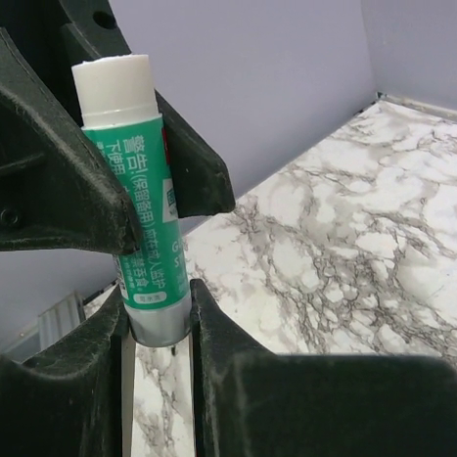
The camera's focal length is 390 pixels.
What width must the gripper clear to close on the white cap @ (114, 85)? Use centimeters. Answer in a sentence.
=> The real-world width of the white cap @ (114, 85) is close to 2 centimeters.
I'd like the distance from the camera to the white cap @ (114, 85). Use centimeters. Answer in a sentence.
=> The distance between the lens and the white cap @ (114, 85) is 8 centimeters.
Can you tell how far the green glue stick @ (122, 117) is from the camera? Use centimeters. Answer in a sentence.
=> The green glue stick @ (122, 117) lies at roughly 9 centimeters from the camera.
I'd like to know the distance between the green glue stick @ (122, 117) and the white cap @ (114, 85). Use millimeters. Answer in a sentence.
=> Measured point to point, the green glue stick @ (122, 117) and the white cap @ (114, 85) are 7 millimeters apart.
